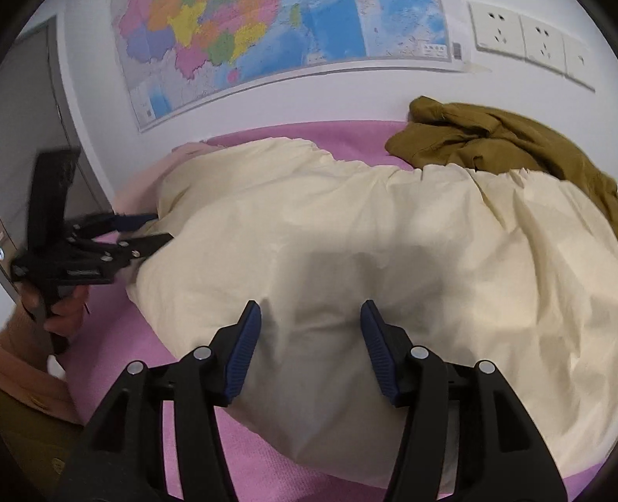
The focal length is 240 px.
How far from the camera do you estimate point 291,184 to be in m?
0.185

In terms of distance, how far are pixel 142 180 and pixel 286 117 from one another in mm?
309

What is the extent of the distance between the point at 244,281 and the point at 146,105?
2.522ft

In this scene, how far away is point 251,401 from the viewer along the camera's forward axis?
99 millimetres

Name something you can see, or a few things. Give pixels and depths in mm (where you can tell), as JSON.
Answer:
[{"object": "large cream garment", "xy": [347, 231]}, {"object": "crumpled olive-brown garment", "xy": [484, 141], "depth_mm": 205}, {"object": "pink bed sheet", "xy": [133, 348], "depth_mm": 164}, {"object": "map", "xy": [269, 44]}]

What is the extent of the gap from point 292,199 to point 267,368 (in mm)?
120

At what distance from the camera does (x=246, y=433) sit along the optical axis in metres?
0.108

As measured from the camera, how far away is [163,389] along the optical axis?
61mm

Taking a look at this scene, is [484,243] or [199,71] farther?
[199,71]

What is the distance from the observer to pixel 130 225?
0.724ft

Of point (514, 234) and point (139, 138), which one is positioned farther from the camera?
point (139, 138)

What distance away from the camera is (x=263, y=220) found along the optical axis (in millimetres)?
168

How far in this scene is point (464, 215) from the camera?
13.1 cm

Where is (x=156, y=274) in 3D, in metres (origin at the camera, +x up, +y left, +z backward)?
(-0.017, 0.112, -0.152)

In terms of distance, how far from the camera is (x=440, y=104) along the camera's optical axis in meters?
0.258

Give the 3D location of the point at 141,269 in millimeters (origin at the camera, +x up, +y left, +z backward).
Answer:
(-15, 139, -164)

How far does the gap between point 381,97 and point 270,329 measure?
37.5 centimetres

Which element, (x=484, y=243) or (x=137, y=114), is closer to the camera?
(x=484, y=243)
